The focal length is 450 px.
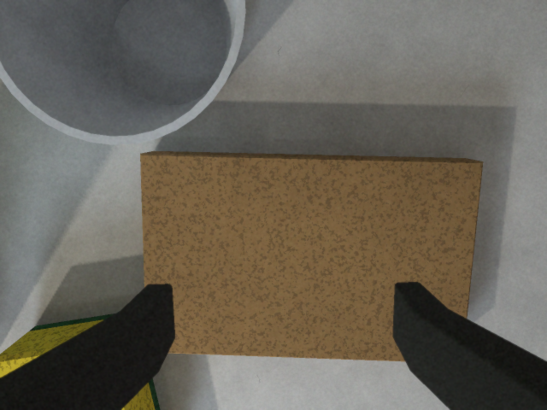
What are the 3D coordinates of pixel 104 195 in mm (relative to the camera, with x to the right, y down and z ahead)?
(-91, -5, 243)

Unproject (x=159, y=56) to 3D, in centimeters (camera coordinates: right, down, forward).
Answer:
(-5.7, -7.4, 22.6)

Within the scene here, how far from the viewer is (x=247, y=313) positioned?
22.8cm

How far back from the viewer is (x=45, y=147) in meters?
0.240

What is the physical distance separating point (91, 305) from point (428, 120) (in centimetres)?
20.9

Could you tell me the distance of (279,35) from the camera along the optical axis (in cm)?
22.6

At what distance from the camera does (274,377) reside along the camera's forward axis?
0.259 m

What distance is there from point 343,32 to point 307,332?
0.499ft

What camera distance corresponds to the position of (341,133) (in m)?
0.233

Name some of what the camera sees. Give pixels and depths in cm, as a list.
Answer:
- box (304, 247): 22.1 cm
- cup (118, 62): 22.7 cm

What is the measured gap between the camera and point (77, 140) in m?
0.239

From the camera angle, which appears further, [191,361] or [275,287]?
[191,361]

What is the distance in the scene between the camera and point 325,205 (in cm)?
21.7

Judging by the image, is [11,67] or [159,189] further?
[159,189]

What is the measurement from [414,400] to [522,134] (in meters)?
0.158

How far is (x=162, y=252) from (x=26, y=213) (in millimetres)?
86

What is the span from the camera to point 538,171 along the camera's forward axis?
23.4cm

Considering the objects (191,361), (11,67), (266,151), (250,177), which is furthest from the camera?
(191,361)
